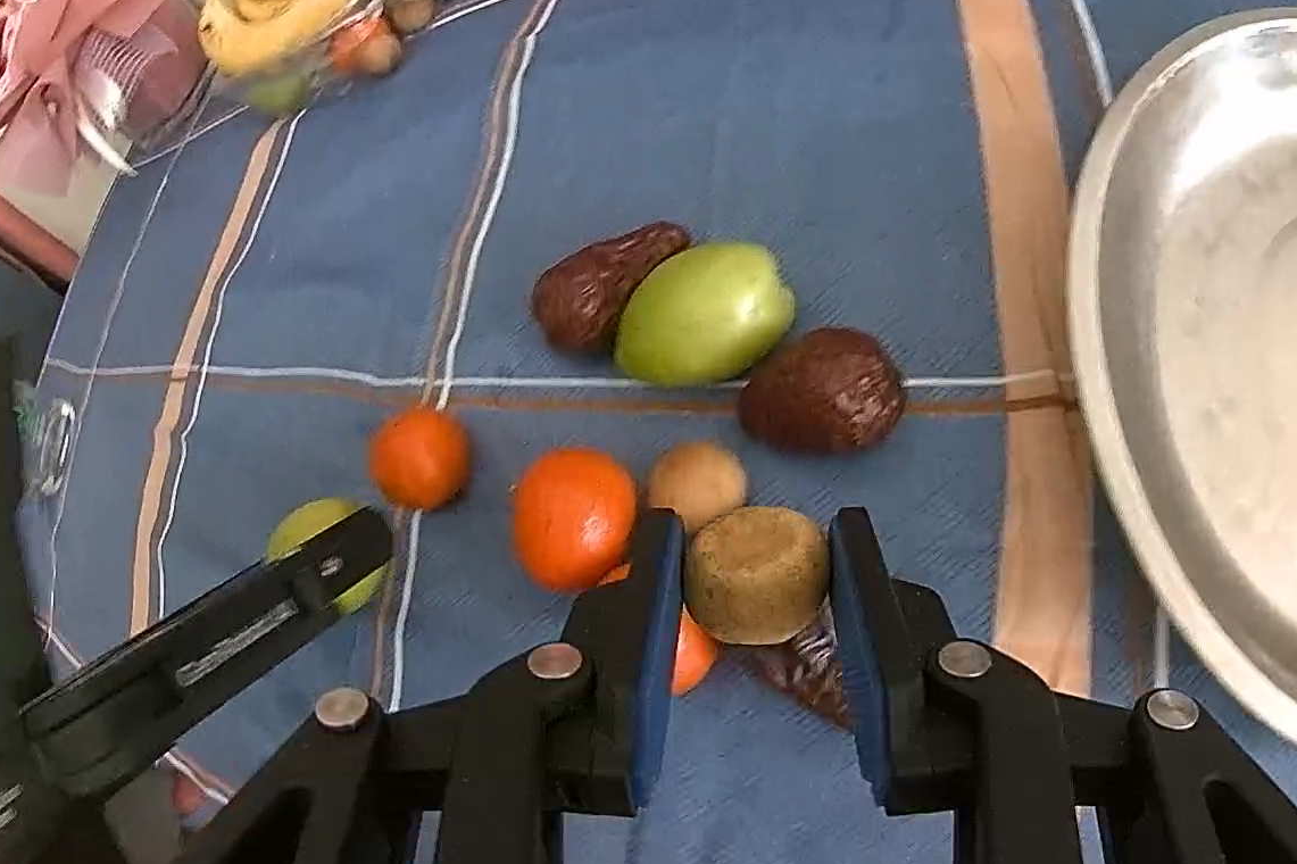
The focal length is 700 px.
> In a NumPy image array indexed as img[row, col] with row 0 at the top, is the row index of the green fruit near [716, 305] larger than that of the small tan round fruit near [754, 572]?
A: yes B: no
B
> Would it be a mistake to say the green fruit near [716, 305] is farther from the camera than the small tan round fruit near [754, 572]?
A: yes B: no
B
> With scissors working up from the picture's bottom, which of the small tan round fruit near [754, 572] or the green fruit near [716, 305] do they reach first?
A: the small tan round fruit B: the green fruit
A
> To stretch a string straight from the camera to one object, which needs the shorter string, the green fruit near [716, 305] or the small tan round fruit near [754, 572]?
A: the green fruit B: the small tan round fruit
B
